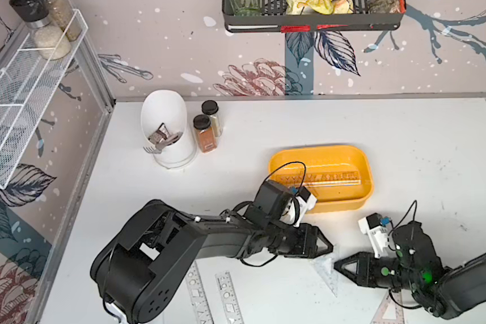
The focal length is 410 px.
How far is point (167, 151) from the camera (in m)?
1.001
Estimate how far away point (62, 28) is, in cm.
86.5
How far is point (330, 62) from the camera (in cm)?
120.7
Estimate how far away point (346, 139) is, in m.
1.118
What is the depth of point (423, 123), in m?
1.182
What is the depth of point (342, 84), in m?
1.253
